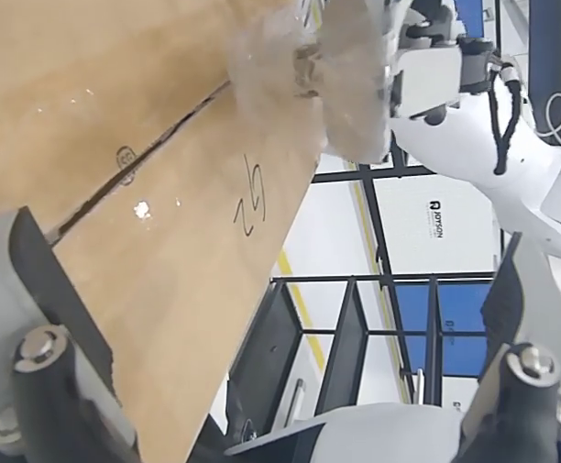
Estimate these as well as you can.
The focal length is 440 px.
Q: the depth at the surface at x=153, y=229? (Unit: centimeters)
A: 17.2 centimetres.
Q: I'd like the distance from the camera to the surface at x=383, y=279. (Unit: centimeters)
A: 185.5 centimetres.
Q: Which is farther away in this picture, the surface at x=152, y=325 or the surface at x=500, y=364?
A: The surface at x=152, y=325.
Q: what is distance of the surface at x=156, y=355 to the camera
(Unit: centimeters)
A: 17.3 centimetres.
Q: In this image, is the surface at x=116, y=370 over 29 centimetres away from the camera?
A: No.
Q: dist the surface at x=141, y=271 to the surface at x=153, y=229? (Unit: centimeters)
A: 1.7 centimetres.
